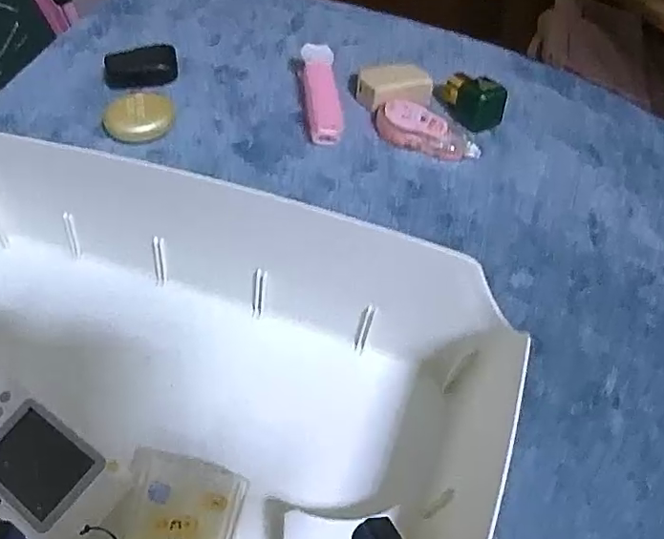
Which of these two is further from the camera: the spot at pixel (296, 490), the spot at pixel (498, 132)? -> spot at pixel (498, 132)
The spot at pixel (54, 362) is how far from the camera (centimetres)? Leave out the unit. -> 28.4
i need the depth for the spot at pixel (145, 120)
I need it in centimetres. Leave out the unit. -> 39.8
